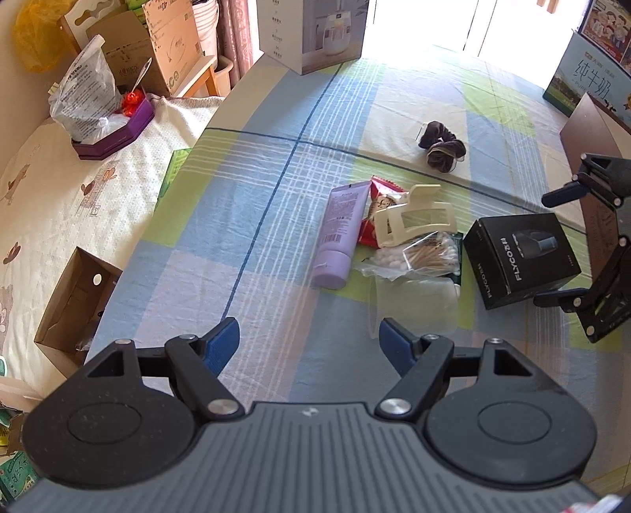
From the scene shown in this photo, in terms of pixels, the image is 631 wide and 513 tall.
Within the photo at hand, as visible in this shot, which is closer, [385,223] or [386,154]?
[385,223]

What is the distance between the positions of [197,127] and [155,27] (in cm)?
44.2

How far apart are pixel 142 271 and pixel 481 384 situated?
0.28 metres

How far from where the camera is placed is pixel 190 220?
0.28 metres

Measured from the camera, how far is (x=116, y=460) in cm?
3.6

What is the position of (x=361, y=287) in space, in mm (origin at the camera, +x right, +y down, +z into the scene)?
(45, 31, 249)

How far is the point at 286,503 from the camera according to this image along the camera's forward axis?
0.113ft

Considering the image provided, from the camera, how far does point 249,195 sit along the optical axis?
29.4cm

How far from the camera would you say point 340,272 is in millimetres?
229

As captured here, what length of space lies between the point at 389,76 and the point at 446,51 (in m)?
0.24

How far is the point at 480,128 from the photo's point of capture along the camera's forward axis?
359 millimetres

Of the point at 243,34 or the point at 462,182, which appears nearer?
the point at 462,182

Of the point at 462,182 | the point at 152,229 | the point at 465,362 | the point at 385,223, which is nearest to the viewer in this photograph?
the point at 465,362

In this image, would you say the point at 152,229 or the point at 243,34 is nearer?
the point at 152,229

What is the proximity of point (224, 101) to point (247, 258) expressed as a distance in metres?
0.25

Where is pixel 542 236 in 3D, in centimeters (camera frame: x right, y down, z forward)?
(23.5, -1.5, 22.9)

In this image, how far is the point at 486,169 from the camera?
12.65 inches

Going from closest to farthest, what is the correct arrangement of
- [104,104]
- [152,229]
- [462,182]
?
1. [152,229]
2. [462,182]
3. [104,104]

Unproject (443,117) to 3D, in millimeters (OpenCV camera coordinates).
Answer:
(193, -193, 363)

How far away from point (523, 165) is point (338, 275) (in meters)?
0.34

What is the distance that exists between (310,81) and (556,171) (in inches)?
16.39

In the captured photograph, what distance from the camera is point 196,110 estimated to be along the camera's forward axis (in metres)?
0.77

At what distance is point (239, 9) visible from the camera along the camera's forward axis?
105.7 centimetres
